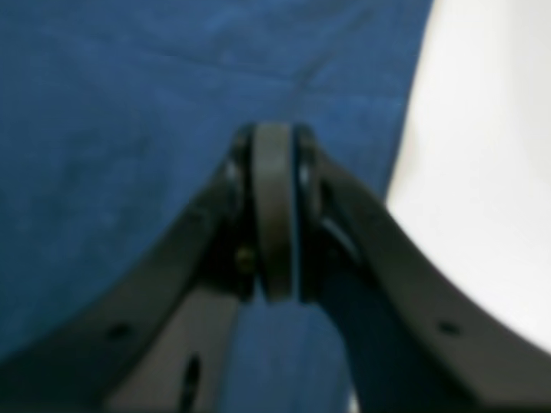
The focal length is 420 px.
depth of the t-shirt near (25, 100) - 18.3 centimetres
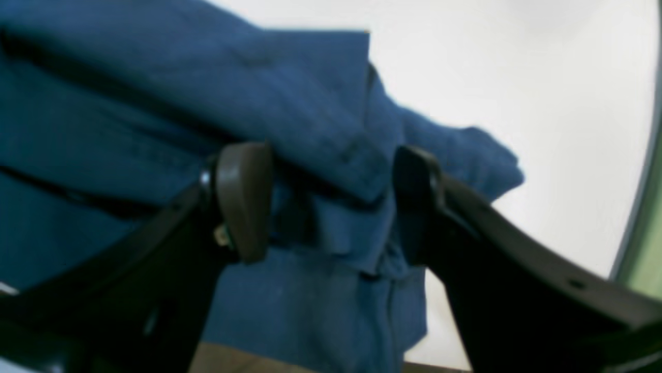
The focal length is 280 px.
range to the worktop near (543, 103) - 17.0 centimetres
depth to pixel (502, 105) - 16.6 centimetres
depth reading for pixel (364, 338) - 14.7 centimetres
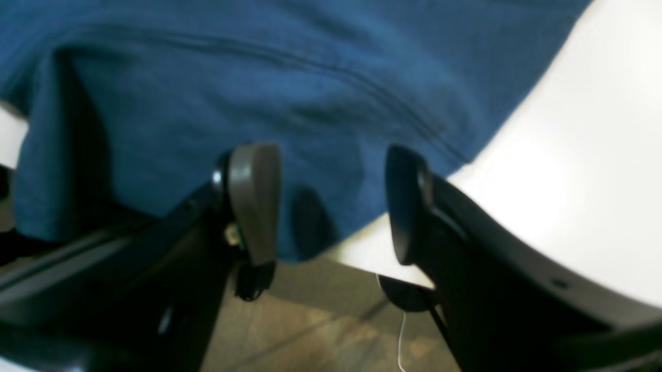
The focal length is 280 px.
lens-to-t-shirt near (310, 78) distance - 12.4 centimetres
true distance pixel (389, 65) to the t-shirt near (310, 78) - 3.4 centimetres
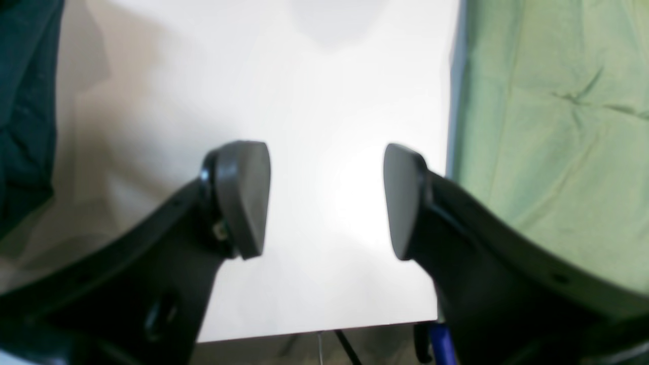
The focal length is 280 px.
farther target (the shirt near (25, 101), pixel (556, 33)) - pixel (556, 33)
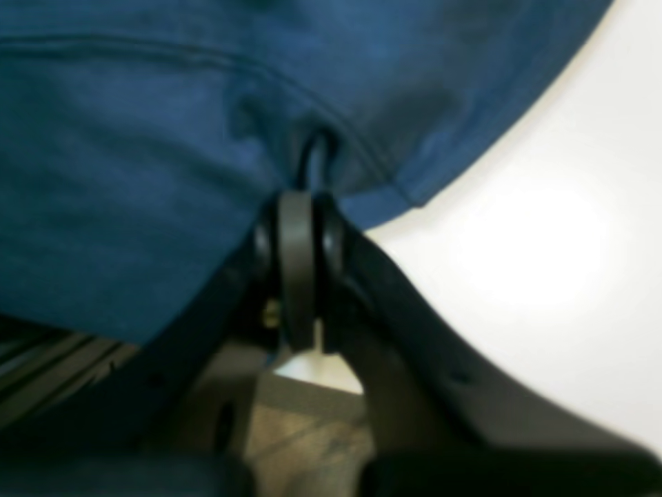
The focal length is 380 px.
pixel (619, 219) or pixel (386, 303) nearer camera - pixel (386, 303)
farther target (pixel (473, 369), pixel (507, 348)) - pixel (507, 348)
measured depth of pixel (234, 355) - 7.3 centimetres
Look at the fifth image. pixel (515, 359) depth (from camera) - 12.8 centimetres
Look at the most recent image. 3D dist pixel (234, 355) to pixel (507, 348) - 9.5 centimetres
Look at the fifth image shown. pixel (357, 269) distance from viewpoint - 8.5 centimetres
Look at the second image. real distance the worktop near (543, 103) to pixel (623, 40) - 7.0 centimetres
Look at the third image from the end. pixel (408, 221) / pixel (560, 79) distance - 10.5 centimetres
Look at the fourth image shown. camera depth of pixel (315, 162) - 20.5 centimetres
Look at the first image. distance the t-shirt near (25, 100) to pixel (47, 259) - 6.9 centimetres
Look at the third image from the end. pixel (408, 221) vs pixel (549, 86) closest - pixel (408, 221)
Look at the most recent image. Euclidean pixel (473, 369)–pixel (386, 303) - 2.0 centimetres
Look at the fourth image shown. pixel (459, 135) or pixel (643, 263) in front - pixel (459, 135)
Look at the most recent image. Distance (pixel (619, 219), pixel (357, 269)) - 8.9 centimetres
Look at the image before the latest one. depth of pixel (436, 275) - 8.0 centimetres
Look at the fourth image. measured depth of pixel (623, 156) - 31.0 centimetres
